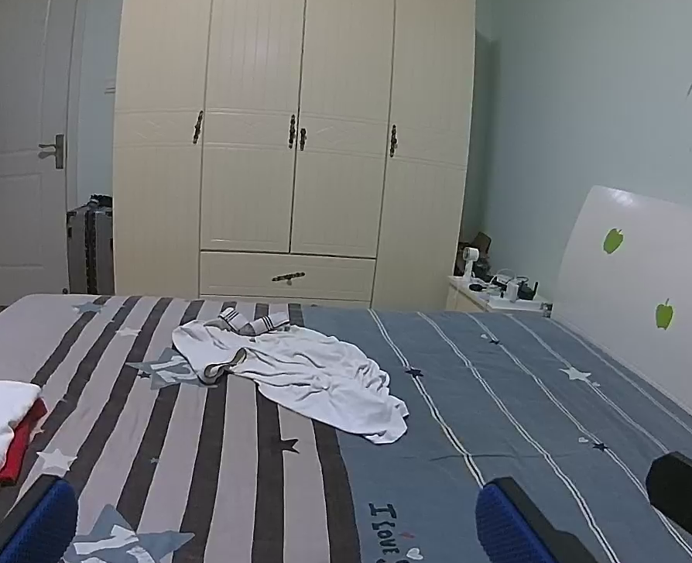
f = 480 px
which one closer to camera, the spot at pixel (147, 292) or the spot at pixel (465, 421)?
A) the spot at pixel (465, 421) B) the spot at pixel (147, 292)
A) the spot at pixel (465, 421)
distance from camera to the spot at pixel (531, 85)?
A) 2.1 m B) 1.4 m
A) 2.1 m
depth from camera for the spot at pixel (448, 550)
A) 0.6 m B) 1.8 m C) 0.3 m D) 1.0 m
A) 0.6 m
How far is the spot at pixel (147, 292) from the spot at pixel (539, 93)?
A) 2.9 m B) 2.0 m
B) 2.0 m
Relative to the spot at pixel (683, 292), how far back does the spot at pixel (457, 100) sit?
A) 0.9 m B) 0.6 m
A) 0.9 m
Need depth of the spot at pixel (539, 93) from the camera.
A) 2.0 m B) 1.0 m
A) 2.0 m
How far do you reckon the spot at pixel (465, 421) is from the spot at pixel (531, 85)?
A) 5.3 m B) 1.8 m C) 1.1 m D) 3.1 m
B) 1.8 m
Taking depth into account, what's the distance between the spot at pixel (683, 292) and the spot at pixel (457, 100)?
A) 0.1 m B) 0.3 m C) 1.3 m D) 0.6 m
C) 1.3 m
